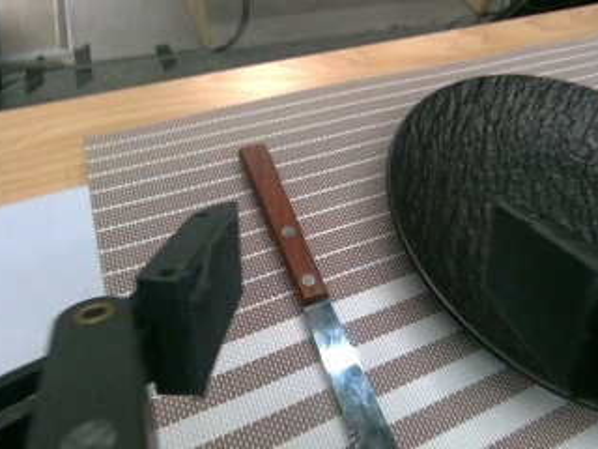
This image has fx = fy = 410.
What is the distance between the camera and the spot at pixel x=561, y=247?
around 7.8 centimetres
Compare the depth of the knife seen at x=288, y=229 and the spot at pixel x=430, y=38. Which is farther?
the spot at pixel x=430, y=38
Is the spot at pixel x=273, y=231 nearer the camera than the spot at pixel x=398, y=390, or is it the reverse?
the spot at pixel x=398, y=390
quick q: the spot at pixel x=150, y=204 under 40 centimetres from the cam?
yes
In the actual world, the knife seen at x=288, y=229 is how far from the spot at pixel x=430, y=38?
around 25.8 centimetres
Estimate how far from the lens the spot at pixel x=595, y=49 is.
around 32.8 centimetres
